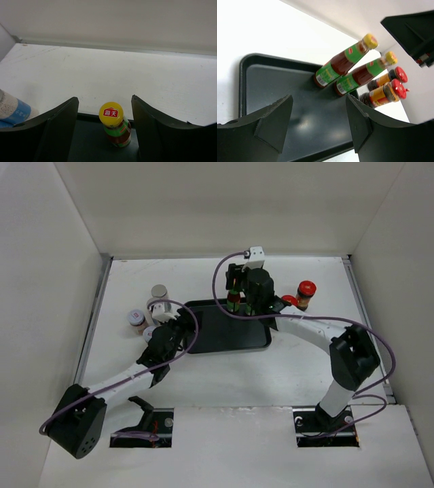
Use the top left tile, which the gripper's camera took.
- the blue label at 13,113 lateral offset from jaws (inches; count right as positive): -8.9
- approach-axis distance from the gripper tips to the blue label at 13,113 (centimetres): 6.8
